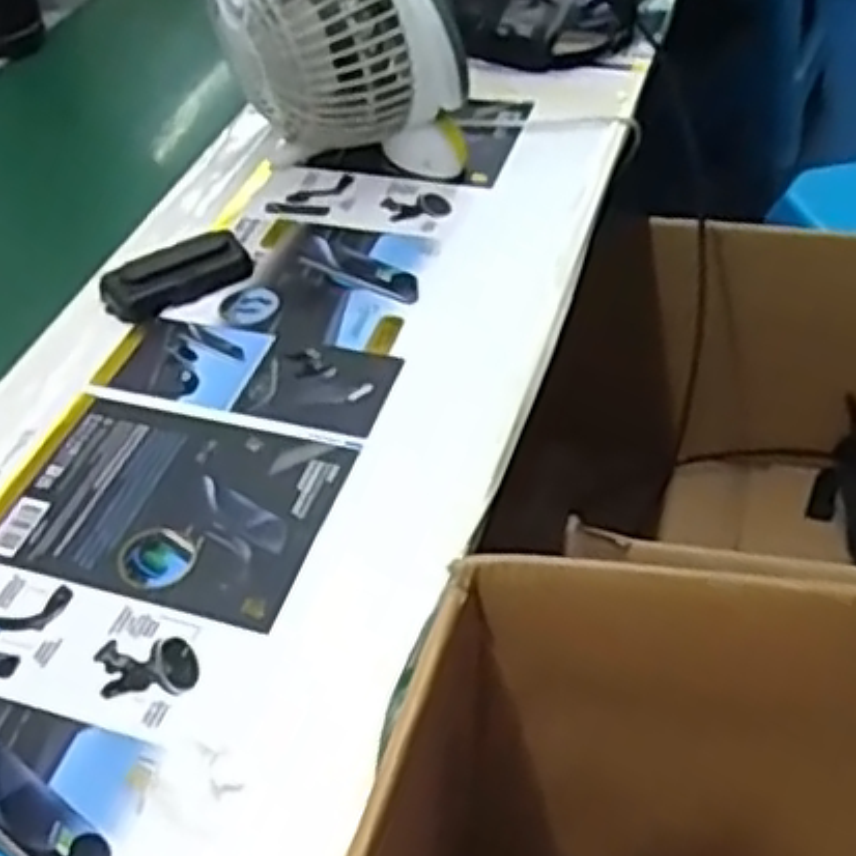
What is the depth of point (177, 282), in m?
0.853
